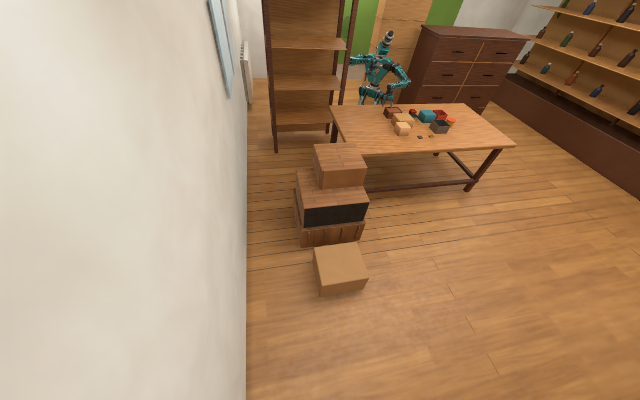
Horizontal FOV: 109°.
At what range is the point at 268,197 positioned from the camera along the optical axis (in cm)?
270.1

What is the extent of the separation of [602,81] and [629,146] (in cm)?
136.3

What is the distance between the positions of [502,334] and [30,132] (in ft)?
8.964

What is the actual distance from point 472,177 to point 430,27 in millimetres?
2178

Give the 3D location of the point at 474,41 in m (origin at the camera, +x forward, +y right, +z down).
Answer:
(3.180, 2.117, -2.172)

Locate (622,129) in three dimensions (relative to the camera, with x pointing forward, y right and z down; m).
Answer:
(3.614, 4.712, -1.098)

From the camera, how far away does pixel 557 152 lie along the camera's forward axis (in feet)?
12.856

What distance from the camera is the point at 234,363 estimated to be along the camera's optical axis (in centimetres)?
129.4

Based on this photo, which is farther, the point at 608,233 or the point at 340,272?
the point at 608,233

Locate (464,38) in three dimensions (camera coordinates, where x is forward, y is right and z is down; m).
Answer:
(3.125, 1.946, -2.175)

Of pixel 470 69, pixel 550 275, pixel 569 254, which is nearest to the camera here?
pixel 550 275

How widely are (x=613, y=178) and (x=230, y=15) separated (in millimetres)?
5808

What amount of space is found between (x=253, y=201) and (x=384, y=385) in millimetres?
2032

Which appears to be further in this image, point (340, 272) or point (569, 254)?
point (569, 254)

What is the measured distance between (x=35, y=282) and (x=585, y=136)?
5825mm

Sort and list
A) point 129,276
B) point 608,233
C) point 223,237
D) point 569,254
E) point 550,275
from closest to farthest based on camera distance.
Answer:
point 129,276 < point 223,237 < point 550,275 < point 569,254 < point 608,233

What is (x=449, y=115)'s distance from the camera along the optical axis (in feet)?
9.109

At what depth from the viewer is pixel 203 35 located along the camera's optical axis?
131.6 cm

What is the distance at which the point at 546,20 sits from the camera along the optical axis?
15.311 feet

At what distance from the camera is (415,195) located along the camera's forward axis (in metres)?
2.926

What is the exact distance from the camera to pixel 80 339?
0.345m

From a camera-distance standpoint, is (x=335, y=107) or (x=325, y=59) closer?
(x=335, y=107)

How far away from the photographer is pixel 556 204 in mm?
3029
